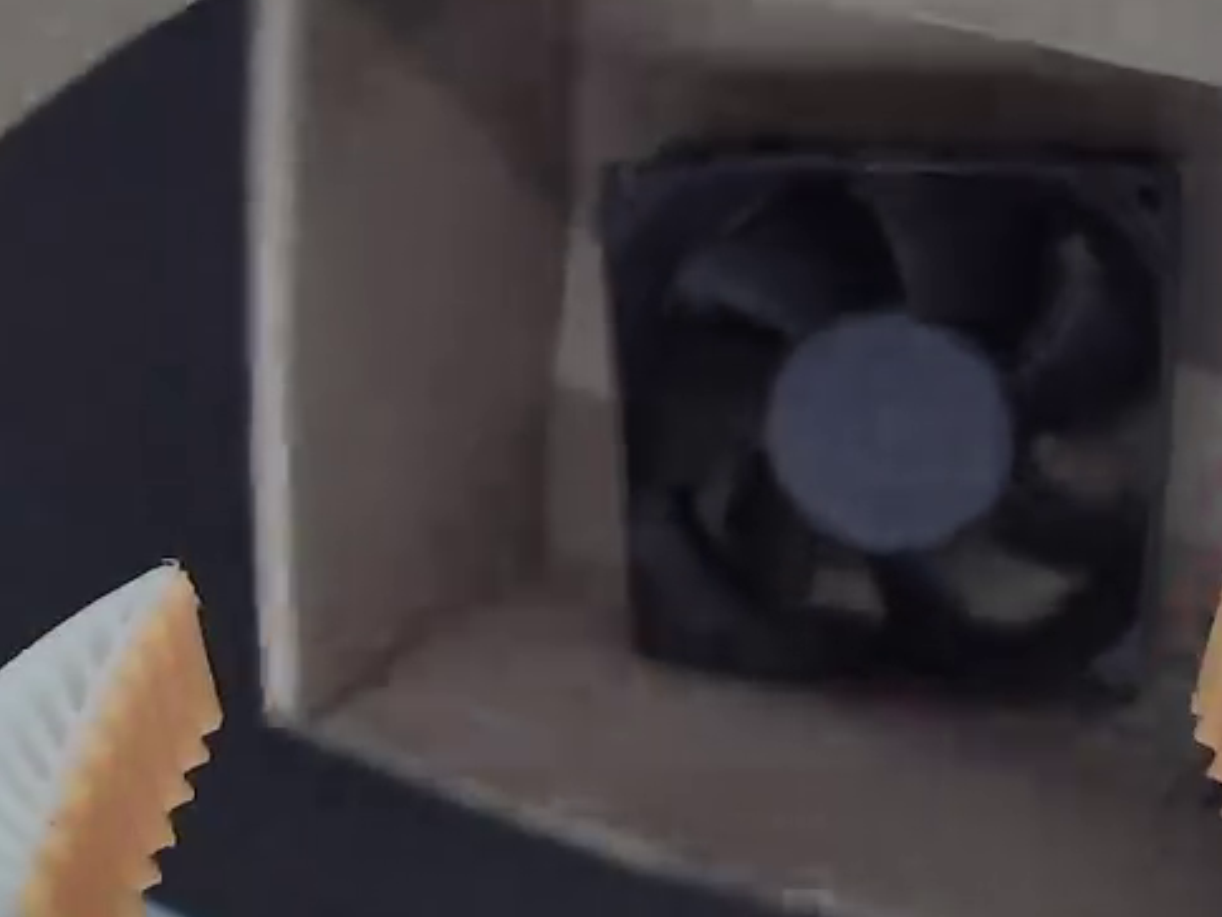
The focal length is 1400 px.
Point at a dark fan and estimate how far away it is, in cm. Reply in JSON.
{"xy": [892, 362], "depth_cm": 21.0}
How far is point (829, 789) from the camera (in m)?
0.219
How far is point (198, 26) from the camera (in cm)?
29.4
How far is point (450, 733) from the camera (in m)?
0.224
